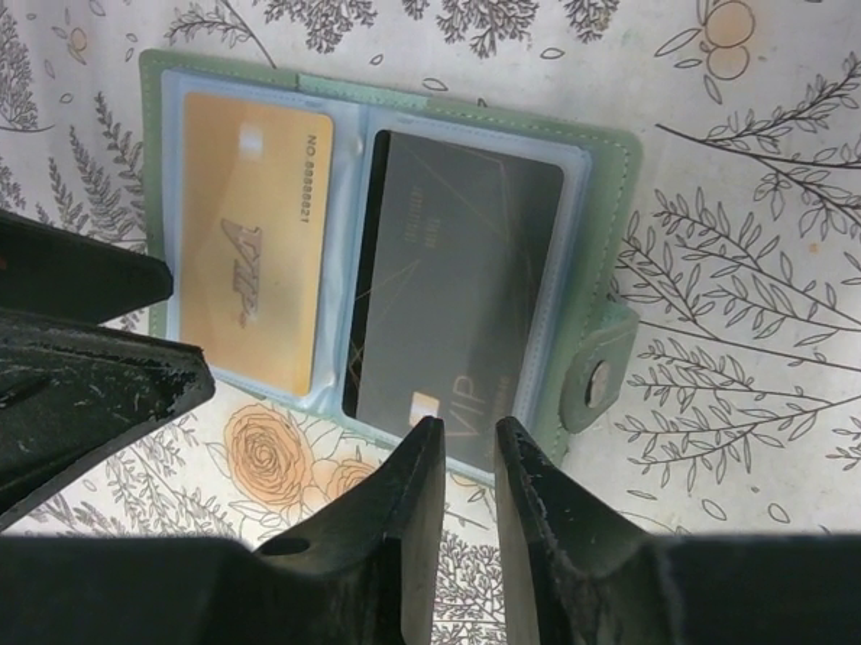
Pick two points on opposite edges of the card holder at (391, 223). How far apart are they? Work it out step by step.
Real span ~ 9.8 cm
Opposite edges: (345, 424), (407, 94)
Span in the image = sqrt((407 - 345)**2 + (424 - 94)**2) = 336 px
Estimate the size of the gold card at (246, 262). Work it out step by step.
Real span ~ 8.4 cm
Opposite edges: (237, 373), (259, 105)
Span in the image = sqrt((259 - 237)**2 + (373 - 105)**2) = 269 px
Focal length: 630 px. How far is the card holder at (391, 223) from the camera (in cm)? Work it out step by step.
Depth = focal length * real span / span in the image = 630 * 9.8 / 336 = 18.4 cm
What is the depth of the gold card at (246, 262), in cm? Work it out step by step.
Depth = focal length * real span / span in the image = 630 * 8.4 / 269 = 19.7 cm
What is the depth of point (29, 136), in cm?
23.6
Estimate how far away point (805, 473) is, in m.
0.15
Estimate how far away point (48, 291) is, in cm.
19.3
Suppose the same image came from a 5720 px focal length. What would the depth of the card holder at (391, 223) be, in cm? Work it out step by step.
Depth = focal length * real span / span in the image = 5720 * 9.8 / 336 = 166.8 cm
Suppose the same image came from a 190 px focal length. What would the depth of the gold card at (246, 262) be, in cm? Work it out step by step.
Depth = focal length * real span / span in the image = 190 * 8.4 / 269 = 5.9 cm
